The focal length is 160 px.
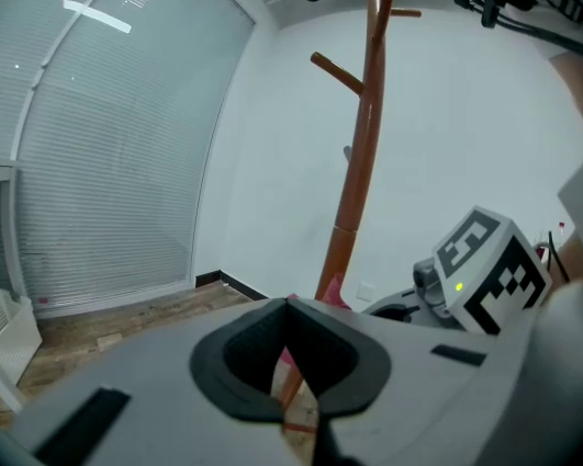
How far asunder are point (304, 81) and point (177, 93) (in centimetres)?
80.7

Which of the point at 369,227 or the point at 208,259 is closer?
the point at 369,227

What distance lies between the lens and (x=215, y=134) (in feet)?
3.084

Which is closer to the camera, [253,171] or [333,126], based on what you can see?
[333,126]

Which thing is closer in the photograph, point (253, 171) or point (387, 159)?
point (387, 159)

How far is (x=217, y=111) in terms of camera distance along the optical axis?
928 millimetres

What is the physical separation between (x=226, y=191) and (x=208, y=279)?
68.8 centimetres

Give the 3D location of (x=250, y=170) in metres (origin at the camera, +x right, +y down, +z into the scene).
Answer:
(-0.269, -0.416, 1.032)

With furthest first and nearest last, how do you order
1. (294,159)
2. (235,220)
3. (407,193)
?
1. (235,220)
2. (294,159)
3. (407,193)

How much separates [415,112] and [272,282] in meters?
1.296

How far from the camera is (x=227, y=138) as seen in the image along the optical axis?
3.313ft

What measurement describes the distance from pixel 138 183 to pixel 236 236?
69.9 centimetres

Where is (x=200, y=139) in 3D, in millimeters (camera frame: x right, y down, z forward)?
(-601, -614, 904)

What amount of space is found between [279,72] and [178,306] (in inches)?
69.67

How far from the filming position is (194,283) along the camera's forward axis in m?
1.067

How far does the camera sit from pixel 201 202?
99.6cm

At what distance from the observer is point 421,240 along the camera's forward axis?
2.288ft

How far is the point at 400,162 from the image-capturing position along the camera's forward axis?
697 millimetres

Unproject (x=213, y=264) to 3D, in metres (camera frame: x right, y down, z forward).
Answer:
(-0.602, 0.255, 1.203)

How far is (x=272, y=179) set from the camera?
97.3 cm

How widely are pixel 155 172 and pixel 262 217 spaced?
0.689 meters

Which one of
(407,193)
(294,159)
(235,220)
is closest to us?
(407,193)

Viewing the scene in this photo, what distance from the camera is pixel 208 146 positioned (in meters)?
0.964
